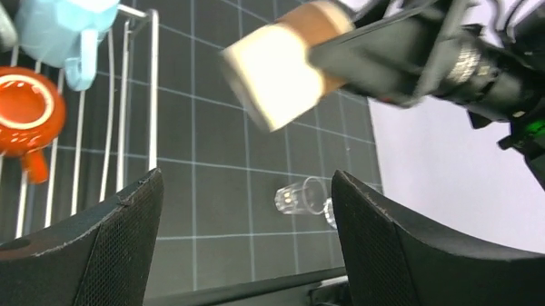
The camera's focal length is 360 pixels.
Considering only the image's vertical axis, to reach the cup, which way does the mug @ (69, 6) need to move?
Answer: down
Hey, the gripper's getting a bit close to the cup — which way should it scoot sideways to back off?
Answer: right
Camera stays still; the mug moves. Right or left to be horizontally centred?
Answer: right
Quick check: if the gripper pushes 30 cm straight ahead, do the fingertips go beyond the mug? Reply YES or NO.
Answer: YES
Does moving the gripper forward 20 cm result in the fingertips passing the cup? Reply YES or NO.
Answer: YES
